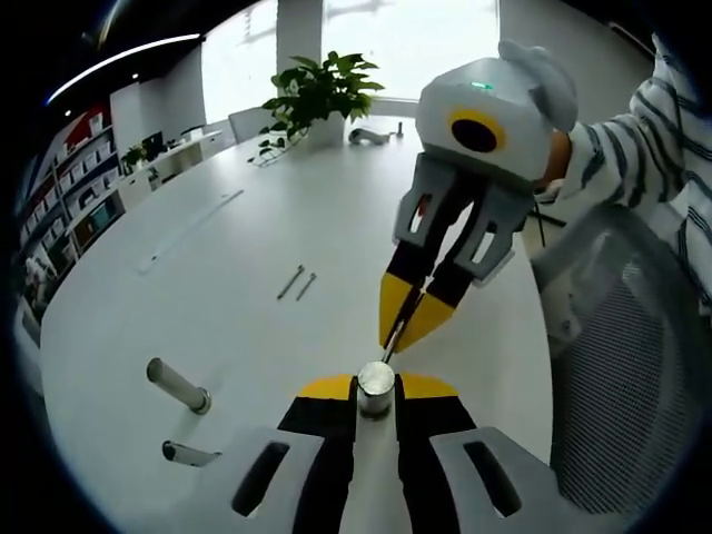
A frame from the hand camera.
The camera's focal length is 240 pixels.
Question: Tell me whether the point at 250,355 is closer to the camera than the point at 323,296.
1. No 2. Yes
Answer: 2.

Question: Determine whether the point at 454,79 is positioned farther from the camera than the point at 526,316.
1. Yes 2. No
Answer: 2.

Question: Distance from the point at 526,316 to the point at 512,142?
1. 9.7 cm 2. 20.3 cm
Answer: 2.

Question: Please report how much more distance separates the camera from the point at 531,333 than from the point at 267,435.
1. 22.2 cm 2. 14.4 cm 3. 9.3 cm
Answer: 2.

